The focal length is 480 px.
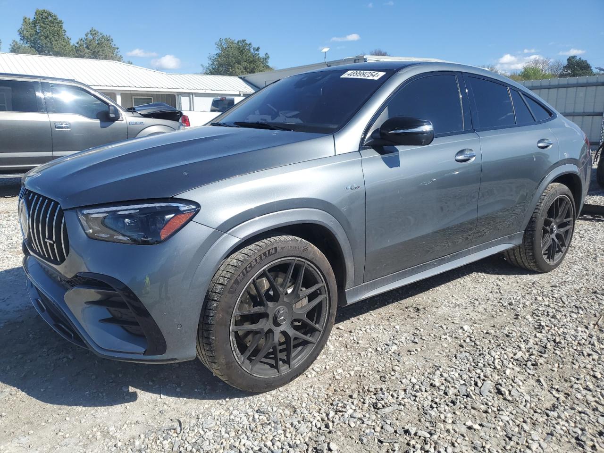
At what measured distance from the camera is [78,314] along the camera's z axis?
7.44 feet

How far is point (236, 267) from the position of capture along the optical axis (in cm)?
231

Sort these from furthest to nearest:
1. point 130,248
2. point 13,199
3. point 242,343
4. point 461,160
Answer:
point 13,199 > point 461,160 > point 242,343 > point 130,248

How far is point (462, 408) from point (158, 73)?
37.1m

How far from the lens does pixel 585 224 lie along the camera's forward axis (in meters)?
6.31

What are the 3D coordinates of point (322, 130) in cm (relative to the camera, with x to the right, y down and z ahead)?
(13, -60, 296)

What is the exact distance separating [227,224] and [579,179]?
372cm

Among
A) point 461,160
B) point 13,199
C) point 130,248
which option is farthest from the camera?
point 13,199

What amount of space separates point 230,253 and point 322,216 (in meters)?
0.57

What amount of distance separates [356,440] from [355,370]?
2.05 feet

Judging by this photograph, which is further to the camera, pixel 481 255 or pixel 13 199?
pixel 13 199

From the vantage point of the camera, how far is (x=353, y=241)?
280 centimetres

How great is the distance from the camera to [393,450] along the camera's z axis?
7.07 feet

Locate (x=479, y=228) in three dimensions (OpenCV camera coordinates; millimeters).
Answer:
(1353, 16, 3627)

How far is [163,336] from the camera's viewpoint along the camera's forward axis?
222 centimetres

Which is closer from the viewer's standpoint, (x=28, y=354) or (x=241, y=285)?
(x=241, y=285)

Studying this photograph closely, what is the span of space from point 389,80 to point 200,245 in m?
1.77

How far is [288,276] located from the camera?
99.6 inches

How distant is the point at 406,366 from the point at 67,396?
1.92 m

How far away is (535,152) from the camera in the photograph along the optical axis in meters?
3.96

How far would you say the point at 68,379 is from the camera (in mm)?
2729

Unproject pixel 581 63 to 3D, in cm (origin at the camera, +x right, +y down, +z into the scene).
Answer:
(2517, -1470, 4294)
